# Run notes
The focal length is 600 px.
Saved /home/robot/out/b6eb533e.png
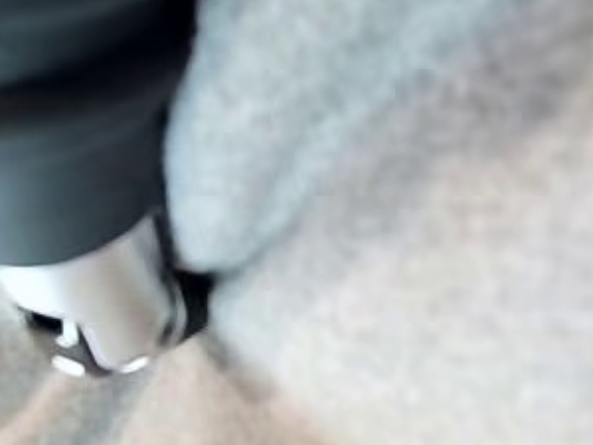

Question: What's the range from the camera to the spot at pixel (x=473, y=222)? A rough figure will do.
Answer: 0.07 metres

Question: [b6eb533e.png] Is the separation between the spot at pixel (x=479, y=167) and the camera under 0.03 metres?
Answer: No

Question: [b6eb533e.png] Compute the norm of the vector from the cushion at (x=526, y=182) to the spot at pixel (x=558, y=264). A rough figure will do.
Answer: 0.01 metres

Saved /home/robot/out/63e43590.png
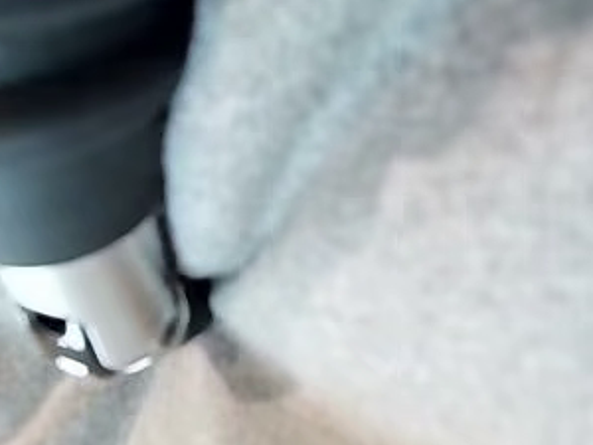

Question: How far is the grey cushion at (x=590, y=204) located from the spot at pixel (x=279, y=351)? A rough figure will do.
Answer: 0.04 metres

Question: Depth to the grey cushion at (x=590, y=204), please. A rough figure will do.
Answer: 0.06 metres

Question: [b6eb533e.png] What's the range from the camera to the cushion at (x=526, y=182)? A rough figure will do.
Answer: 0.07 metres

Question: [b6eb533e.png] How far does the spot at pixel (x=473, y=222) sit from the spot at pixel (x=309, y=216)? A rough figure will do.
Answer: 0.02 metres

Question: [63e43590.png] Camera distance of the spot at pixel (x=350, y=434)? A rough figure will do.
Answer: 0.08 metres

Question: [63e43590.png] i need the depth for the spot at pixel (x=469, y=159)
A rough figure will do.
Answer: 0.06 metres

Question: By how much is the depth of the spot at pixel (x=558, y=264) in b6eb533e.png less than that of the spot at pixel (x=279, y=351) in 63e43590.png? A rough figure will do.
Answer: 0.02 metres

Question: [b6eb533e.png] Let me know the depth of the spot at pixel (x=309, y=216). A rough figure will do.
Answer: 0.08 metres

